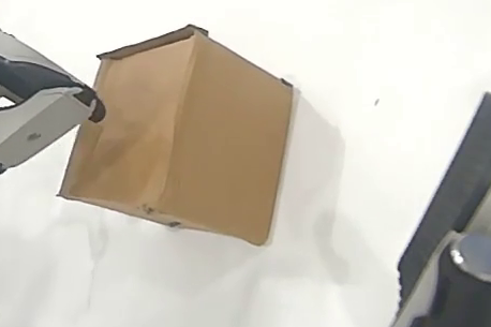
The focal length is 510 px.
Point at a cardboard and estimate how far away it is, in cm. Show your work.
Location: (187, 145)
Endpoints: (162, 222), (211, 39)
Apparent size = sqrt((211 - 162)^2 + (222 - 39)^2) = 189 px
True size ≈ 8.5 cm
Distance from the camera = focal length * true size / apparent size = 510 * 8.5 / 189 = 22.9 cm
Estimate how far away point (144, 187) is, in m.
0.220
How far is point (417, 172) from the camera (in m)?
0.217
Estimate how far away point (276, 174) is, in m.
0.261
